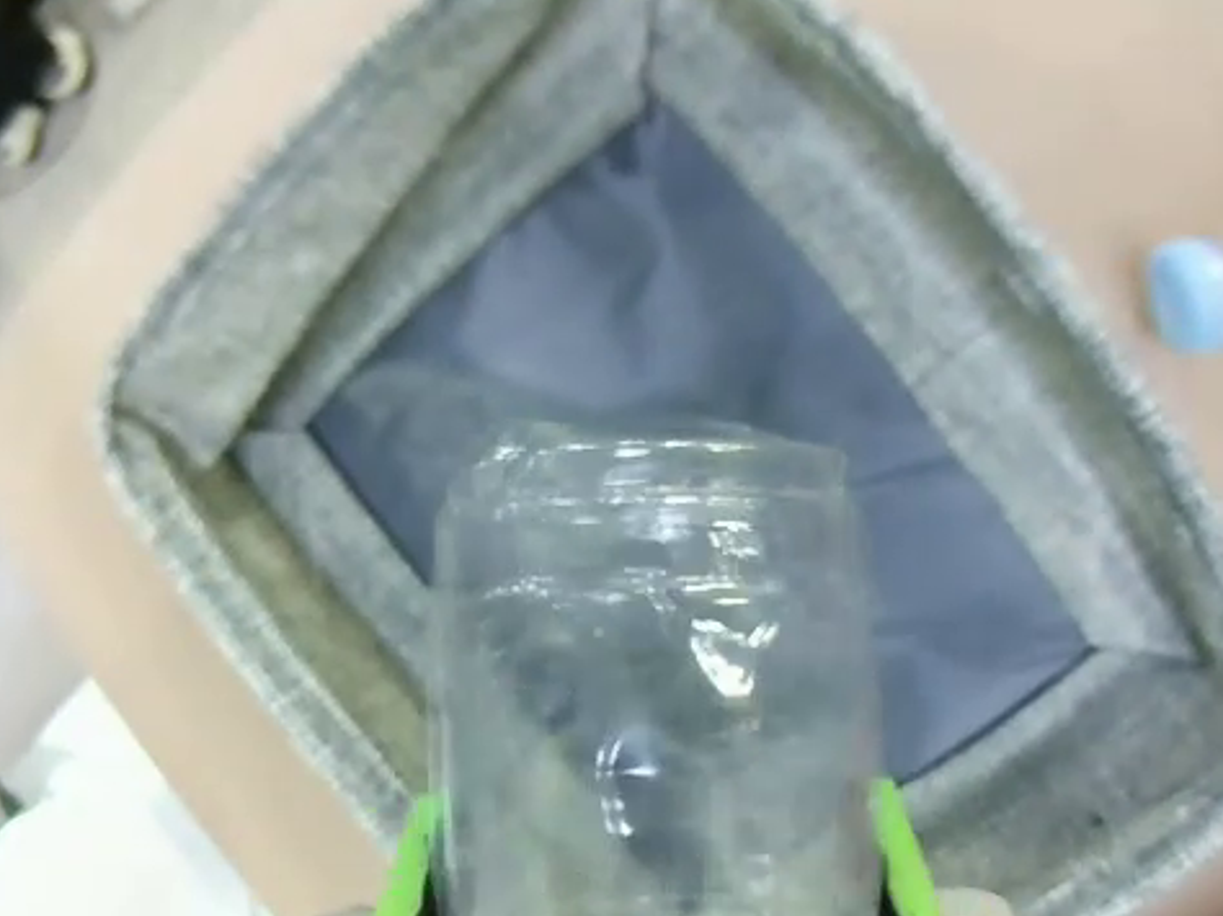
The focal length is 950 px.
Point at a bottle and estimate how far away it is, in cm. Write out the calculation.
Location: (648, 723)
Edge pixels: (438, 788), (869, 796)
Apparent size = √((869 − 438)² + (796 − 788)²) = 431 px
Actual size ≈ 5.3 cm
Depth = focal length × actual size / apparent size = 950 × 5.3 / 431 = 11.7 cm
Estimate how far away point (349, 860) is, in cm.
34.1
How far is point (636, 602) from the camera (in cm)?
11.3
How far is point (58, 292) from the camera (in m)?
0.333
